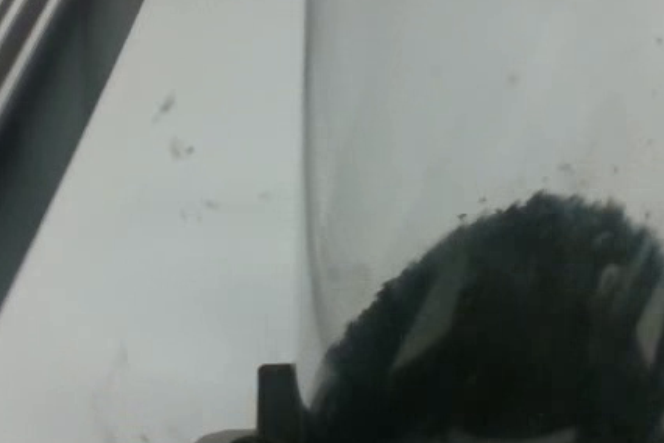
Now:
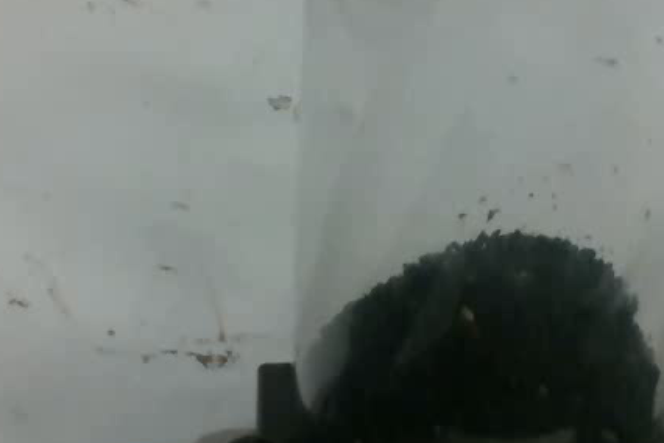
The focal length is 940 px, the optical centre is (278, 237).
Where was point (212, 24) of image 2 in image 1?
[274, 212]
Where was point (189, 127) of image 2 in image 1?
[268, 305]
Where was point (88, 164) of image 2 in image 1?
[201, 349]
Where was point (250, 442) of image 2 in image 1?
on the gripper
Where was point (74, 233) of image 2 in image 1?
[200, 406]
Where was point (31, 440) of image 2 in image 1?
out of view
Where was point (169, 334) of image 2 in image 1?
out of view
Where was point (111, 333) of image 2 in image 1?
out of view
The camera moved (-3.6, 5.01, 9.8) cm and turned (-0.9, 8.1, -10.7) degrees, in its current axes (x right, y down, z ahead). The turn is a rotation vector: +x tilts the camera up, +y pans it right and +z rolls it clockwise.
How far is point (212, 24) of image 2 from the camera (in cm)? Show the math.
In image 1: (274, 212)
Lens distortion: small
With the camera's turn undone = (274, 212) rotated by (0.9, -8.1, 10.7) degrees = (147, 184)
Disparity in y = 184 - 24 = 160 px
Pixels from centre = 184 - 237 = -53 px
Depth = (focal length * move down - pixels from centre * move ahead) / disparity = (940 * 5.01 - (-53) * 9.8) / 160 = (4709.4 - (-519.4)) / 160 = 5228.8 / 160 = 32.7 cm
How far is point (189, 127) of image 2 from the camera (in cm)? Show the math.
In image 1: (268, 305)
Lens distortion: small
With the camera's turn undone = (268, 305) rotated by (0.9, -8.1, 10.7) degrees = (124, 275)
Disparity in y = 275 - 127 = 148 px
Pixels from centre = 275 - 237 = 38 px
Depth = (focal length * move down - pixels from centre * move ahead) / disparity = (940 * 5.01 - 38 * 9.8) / 148 = (4709.4 - 372.4) / 148 = 4337 / 148 = 29.3 cm
